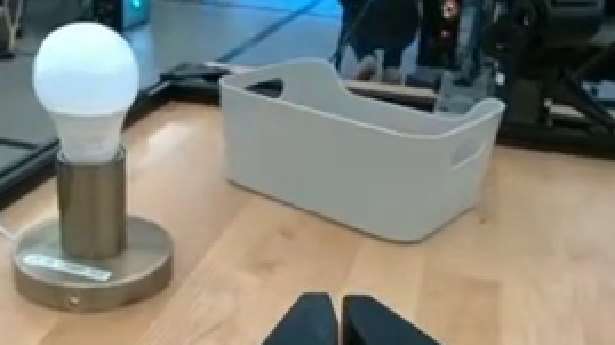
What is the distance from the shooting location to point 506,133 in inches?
29.66

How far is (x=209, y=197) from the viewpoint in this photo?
0.58 metres

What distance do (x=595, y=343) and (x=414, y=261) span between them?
0.13 m

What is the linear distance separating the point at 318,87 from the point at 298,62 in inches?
1.16

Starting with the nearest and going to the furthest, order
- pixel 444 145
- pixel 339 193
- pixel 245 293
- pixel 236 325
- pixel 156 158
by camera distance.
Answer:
pixel 236 325
pixel 245 293
pixel 444 145
pixel 339 193
pixel 156 158

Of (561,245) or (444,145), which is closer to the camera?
(444,145)

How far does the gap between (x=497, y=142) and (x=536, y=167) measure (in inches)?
2.57

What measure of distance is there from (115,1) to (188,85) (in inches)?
147.33

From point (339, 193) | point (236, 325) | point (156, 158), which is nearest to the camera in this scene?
point (236, 325)

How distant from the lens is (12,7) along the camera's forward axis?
4027 millimetres

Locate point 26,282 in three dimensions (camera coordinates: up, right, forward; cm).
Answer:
(-6.4, -16.5, 42.2)

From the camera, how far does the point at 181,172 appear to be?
62.7 centimetres

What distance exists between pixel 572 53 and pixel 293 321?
695 millimetres

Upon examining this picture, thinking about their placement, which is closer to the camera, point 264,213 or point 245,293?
point 245,293

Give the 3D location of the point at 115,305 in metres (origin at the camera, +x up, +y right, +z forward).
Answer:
(-0.077, -0.112, 0.423)

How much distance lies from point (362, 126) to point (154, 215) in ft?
0.55

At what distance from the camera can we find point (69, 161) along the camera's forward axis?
421 mm

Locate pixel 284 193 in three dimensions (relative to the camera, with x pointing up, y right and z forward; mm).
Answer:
(-16, -19, 575)

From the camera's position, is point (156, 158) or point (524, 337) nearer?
point (524, 337)

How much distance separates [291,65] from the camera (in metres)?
0.67

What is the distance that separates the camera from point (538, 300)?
0.47 meters

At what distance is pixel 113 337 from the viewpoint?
15.74 inches

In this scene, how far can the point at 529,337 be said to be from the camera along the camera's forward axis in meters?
0.43
